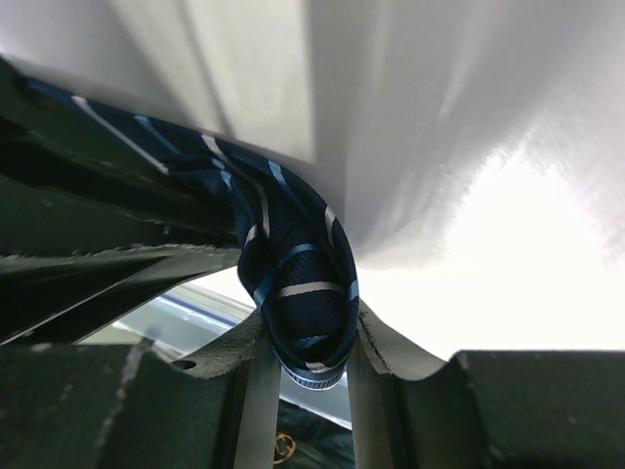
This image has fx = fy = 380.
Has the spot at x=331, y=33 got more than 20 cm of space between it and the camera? no
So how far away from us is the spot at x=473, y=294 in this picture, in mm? 176 mm
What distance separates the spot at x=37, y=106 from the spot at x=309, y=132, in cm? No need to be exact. 7 cm
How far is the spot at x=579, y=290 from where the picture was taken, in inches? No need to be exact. 6 in
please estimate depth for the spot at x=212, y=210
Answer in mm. 135 mm
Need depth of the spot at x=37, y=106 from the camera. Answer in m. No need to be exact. 0.09 m
